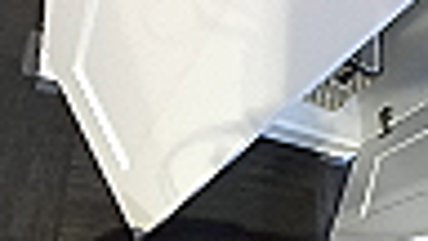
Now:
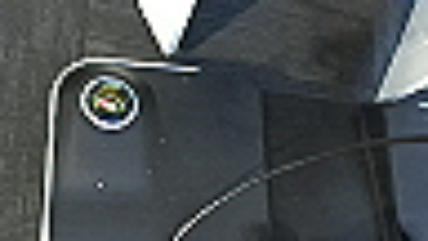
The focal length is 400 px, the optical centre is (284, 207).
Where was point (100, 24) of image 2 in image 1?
[74, 209]
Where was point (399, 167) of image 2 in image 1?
out of view
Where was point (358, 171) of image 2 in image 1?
out of view
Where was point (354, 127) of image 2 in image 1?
out of view
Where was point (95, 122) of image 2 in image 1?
out of view
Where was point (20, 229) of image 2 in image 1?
out of view
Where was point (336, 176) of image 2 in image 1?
out of view
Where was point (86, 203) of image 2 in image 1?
out of view
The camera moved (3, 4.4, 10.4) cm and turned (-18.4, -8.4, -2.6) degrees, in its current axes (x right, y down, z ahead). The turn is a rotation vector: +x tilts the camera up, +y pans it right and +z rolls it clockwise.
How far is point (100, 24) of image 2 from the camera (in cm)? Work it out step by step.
Match in image 1: (74, 209)
Lens distortion: small
Corrected for the turn = (74, 209) rotated by (18.4, 8.4, 2.6) degrees = (138, 72)
Disparity in y = 72 − 24 = 48 px
Pixels from centre = 72 − 207 = -135 px
Depth = (focal length × move down − pixels from centre × move ahead) ÷ disparity = (400 × 4.4 − (-135) × 10.4) ÷ 48 = (1760 − (-1404)) ÷ 48 = 3164 ÷ 48 = 65.9 cm
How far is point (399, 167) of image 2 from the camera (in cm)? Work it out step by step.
Match in image 1: out of view, so can't triangulate
Depth ≈ 56.7 cm
